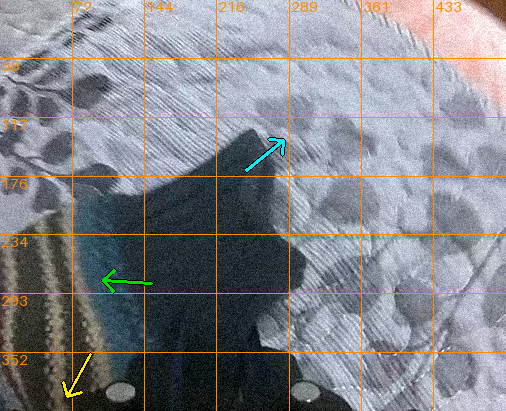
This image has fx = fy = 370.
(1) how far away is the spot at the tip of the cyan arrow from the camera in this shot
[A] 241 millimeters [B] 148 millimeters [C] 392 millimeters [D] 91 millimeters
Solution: [B]
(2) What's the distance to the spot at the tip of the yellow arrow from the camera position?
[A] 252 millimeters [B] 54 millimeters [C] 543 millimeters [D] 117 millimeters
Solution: [D]
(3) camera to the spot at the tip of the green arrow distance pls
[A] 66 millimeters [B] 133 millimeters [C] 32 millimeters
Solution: [B]
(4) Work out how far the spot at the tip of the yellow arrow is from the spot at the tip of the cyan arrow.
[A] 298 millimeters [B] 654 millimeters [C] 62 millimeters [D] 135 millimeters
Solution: [D]
